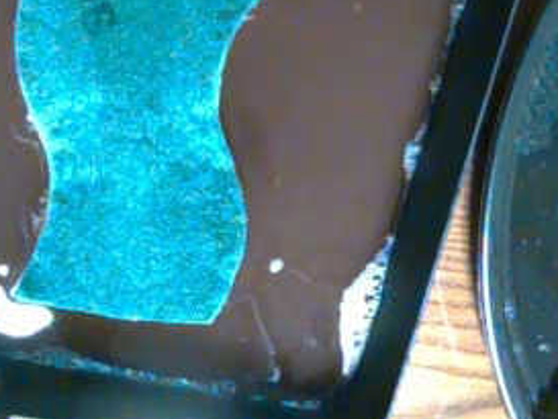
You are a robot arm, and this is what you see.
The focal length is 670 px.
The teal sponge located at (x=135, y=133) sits 21.3 cm from the camera.
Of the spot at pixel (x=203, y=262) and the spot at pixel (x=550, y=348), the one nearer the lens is the spot at pixel (x=203, y=262).
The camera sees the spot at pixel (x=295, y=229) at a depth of 24.5 cm.
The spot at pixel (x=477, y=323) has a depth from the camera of 27.5 cm.
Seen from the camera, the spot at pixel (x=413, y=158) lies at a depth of 24.6 cm.
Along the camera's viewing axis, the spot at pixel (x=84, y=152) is 21.2 cm out.
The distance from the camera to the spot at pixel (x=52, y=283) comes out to 22.2 cm.
